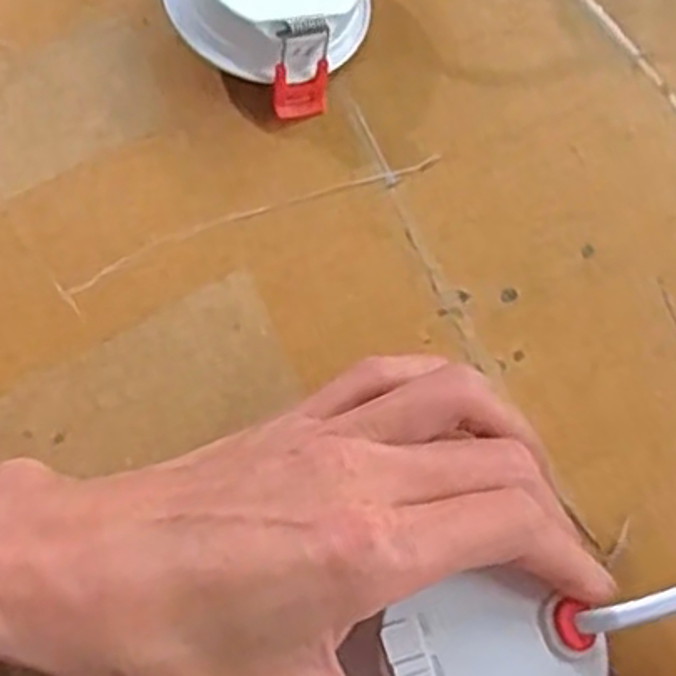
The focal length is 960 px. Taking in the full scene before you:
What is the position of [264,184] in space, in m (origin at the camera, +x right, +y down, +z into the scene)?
(-0.025, -0.052, 0.318)

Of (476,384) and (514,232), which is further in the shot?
(514,232)

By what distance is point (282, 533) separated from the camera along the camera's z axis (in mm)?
222

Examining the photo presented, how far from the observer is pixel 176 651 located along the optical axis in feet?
0.72

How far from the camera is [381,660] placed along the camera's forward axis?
249 mm

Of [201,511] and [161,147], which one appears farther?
[161,147]

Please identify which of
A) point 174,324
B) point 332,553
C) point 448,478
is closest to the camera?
point 332,553

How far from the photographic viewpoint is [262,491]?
0.752 feet

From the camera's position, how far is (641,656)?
0.935 ft

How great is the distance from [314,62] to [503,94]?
0.07m

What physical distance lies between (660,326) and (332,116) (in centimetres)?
12.6

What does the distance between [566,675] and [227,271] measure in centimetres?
15.1

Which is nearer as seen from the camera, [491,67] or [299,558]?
[299,558]

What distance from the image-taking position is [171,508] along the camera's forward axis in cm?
23.1

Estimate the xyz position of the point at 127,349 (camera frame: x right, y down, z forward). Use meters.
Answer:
(-0.067, 0.004, 0.302)

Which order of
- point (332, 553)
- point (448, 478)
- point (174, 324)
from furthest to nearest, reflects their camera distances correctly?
point (174, 324) → point (448, 478) → point (332, 553)

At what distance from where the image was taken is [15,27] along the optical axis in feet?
1.08

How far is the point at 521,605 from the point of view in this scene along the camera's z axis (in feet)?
0.86

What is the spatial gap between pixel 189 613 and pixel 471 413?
89 millimetres

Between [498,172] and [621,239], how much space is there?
4.5 cm

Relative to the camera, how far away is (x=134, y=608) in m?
0.22

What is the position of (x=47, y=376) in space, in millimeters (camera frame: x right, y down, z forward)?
(-92, 12, 298)

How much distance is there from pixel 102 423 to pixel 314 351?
7.0cm
